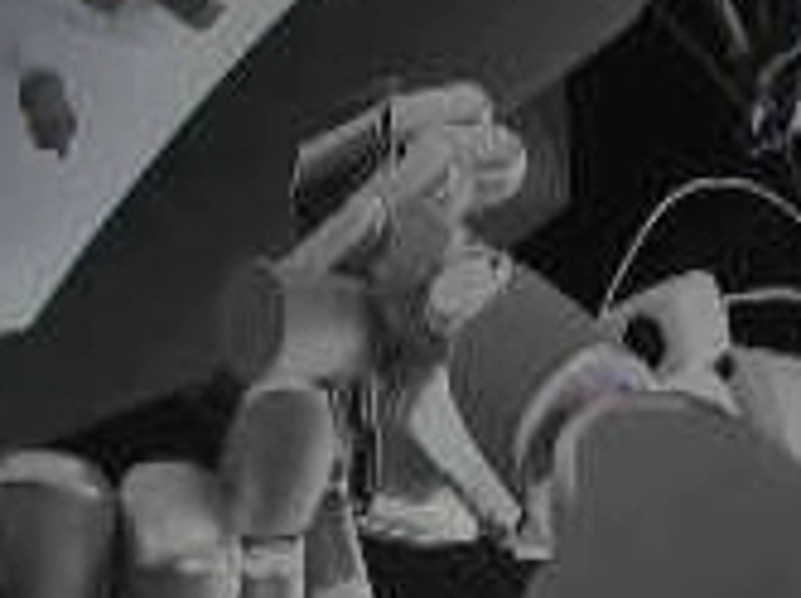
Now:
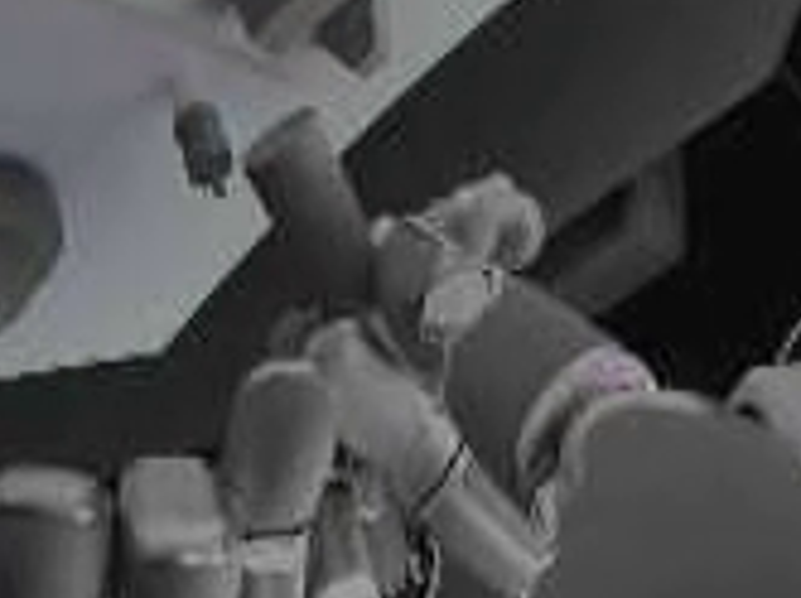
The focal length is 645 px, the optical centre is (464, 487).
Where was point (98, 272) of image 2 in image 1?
out of view
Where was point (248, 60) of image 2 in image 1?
[86, 23]
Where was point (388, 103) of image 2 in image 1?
[237, 57]
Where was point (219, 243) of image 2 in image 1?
[73, 207]
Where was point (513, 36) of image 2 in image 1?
out of view
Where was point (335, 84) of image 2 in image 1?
[174, 40]
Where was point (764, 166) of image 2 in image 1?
[644, 106]
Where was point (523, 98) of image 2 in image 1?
[376, 45]
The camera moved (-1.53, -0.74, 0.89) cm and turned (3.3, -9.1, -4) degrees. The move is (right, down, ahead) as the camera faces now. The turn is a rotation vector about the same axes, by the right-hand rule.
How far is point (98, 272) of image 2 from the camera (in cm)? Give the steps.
In image 1: out of view, so can't triangulate
Depth ≈ 21.9 cm
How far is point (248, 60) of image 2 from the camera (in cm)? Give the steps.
In image 1: (86, 23)
Lens distortion: too large to triangulate
Depth ≈ 17.4 cm
